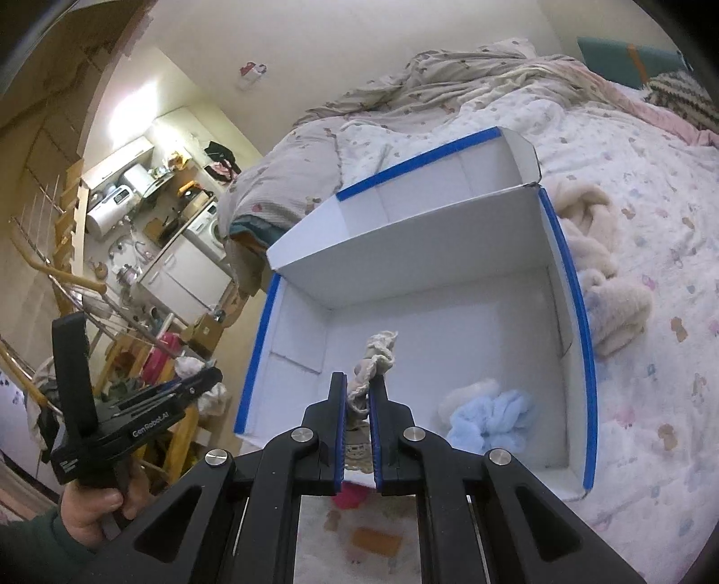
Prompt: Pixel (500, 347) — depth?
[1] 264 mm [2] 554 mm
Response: 1

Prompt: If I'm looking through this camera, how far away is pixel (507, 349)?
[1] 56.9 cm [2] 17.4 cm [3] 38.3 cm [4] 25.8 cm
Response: 4

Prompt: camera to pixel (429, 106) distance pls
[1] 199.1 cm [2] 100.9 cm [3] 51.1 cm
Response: 2

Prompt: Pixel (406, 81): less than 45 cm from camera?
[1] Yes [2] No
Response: 2

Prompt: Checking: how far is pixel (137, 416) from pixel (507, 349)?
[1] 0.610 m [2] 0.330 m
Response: 2

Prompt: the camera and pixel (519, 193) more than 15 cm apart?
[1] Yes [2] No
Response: 1

